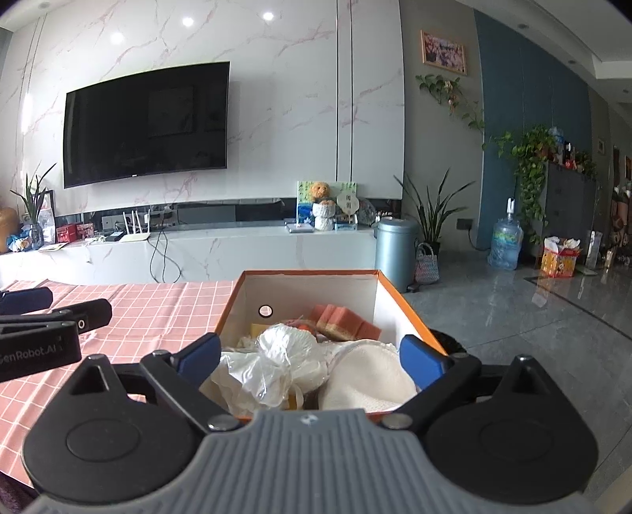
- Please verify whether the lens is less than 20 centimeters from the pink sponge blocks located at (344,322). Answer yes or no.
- No.
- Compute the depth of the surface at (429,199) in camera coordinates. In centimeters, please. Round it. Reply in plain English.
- It's 205 centimeters away.
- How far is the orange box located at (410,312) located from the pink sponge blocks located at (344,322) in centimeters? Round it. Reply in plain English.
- Around 8 centimeters, point to point.
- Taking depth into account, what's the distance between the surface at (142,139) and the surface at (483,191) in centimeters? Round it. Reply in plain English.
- approx 254 centimeters
